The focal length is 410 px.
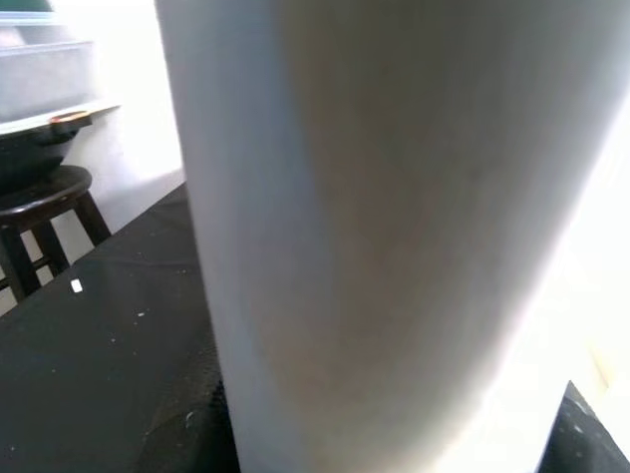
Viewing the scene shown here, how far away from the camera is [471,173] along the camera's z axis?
4.8cm

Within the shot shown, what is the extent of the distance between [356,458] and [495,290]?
0.04 metres

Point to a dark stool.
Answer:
(45, 198)

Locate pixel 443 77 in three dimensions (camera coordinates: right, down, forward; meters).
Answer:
(0.014, -0.018, 0.045)

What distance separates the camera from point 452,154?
4.8 centimetres

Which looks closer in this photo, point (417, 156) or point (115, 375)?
point (417, 156)

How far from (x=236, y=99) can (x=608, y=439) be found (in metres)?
0.07

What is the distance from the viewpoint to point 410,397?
0.06 meters

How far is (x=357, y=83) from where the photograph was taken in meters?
0.05

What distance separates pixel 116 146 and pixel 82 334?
24.32 inches

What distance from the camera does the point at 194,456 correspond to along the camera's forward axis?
0.06 m

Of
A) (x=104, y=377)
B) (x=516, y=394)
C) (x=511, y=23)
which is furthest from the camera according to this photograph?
(x=104, y=377)

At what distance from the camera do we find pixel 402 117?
4.6cm

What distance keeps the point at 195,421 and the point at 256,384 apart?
11mm

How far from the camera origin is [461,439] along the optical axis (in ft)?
0.21

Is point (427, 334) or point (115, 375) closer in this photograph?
point (427, 334)

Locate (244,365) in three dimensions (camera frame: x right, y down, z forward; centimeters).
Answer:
(-1.2, 2.1, 6.7)

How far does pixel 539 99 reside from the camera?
0.05 m
